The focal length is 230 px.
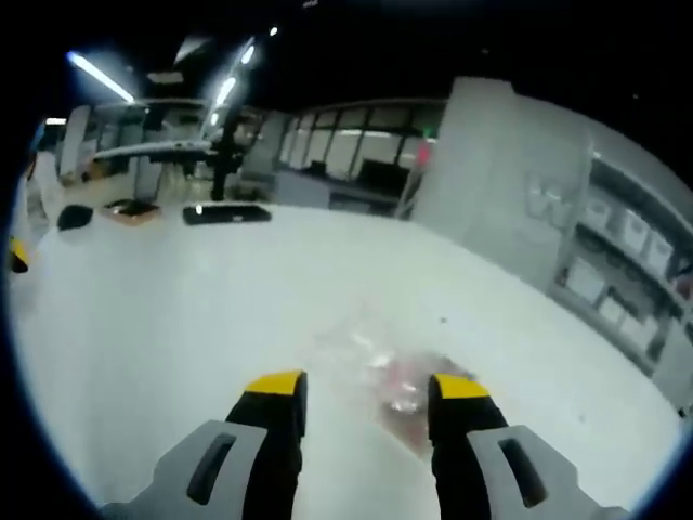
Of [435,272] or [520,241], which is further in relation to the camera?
[520,241]

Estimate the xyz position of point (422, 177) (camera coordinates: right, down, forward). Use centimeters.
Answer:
(68.2, -105.5, 238.7)

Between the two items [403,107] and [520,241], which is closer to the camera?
[520,241]

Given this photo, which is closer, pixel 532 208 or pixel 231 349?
pixel 231 349

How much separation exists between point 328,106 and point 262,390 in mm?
5159

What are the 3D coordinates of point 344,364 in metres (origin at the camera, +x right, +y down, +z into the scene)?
(-0.013, 0.069, 0.159)

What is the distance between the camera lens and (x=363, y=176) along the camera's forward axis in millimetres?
3385

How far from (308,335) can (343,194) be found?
201.2 centimetres

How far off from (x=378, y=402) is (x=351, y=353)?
48 mm

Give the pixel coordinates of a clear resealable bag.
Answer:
(379, 369)

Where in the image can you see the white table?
(161, 315)

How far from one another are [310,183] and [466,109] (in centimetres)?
192.1

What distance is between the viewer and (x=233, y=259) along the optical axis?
240mm

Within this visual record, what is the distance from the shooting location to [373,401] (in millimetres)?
134

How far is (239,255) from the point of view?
0.255 metres

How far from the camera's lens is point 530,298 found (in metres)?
0.513

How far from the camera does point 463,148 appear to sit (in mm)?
2072

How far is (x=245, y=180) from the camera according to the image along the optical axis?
2.603 metres

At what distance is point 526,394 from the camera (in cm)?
16.5
